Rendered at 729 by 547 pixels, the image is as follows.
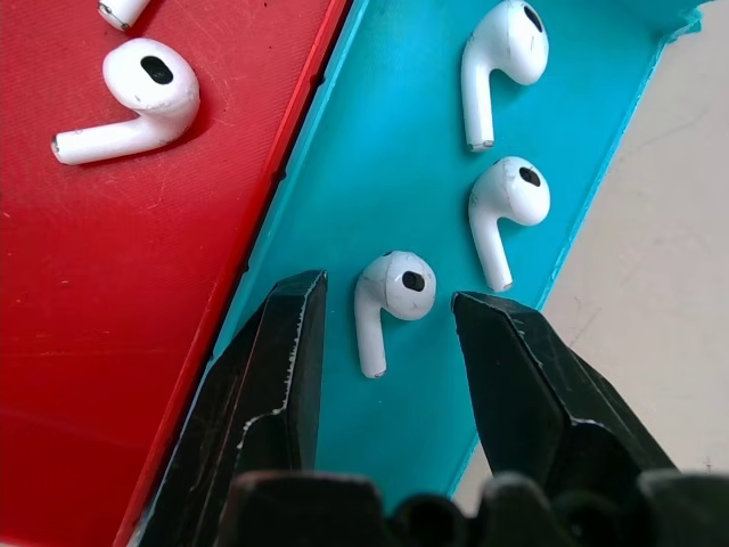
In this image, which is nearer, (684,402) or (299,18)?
(299,18)

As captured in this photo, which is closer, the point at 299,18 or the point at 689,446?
the point at 299,18

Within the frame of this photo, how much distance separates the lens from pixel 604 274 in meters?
0.12

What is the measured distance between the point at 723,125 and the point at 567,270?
60 mm

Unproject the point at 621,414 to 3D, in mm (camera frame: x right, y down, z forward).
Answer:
(37, 20, 63)

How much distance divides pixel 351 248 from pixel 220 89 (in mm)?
45

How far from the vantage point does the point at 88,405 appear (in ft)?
0.32

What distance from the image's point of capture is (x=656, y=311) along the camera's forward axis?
127 millimetres

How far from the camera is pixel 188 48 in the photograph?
0.306 ft

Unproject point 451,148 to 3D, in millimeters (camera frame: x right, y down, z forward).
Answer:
(23, -31, 110)

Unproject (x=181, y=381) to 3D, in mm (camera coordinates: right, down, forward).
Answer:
(-32, 20, 82)

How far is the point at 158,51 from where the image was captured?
0.273ft

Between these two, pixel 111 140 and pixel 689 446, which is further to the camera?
pixel 689 446

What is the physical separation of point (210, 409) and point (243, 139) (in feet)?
0.20

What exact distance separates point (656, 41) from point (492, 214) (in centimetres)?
6.8

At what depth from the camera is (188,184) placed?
0.10 metres

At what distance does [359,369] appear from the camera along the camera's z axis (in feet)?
0.35

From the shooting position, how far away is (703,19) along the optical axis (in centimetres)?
11.7

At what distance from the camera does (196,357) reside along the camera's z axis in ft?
0.27

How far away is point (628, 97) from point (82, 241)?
13.8 centimetres

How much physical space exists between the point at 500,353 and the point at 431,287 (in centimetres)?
2.5
